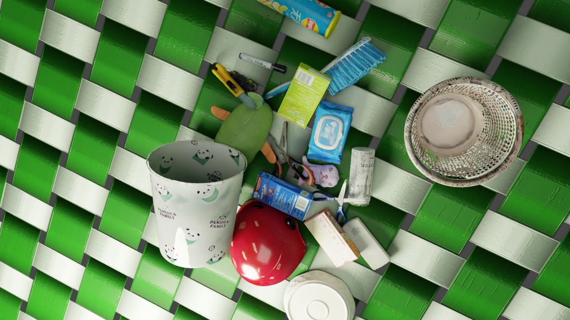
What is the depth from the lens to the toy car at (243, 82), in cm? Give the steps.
Edges: (228, 73), (257, 88)
True span across the view ≈ 8.6 cm
Span in pixels = sqrt((257 - 228)^2 + (88 - 73)^2) = 33 px
Focal length ≈ 410 px
Distance from the camera = focal length * true span / span in pixels = 410 * 8.6 / 33 = 106.8 cm
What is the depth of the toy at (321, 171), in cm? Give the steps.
Edges: (302, 172), (339, 178)
True span across the view ≈ 10.0 cm
Span in pixels = sqrt((339 - 302)^2 + (178 - 172)^2) = 37 px
Distance from the camera = focal length * true span / span in pixels = 410 * 10.0 / 37 = 110.8 cm
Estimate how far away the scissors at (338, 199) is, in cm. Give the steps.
Edges: (313, 192), (346, 222)
True span across the view ≈ 11.8 cm
Span in pixels = sqrt((346 - 313)^2 + (222 - 192)^2) = 45 px
Distance from the camera = focal length * true span / span in pixels = 410 * 11.8 / 45 = 107.5 cm
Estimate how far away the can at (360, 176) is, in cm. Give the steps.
Edges: (363, 146), (357, 205)
True span across the view ≈ 15.2 cm
Span in pixels = sqrt((363 - 357)^2 + (205 - 146)^2) = 59 px
Distance from the camera = focal length * true span / span in pixels = 410 * 15.2 / 59 = 105.6 cm
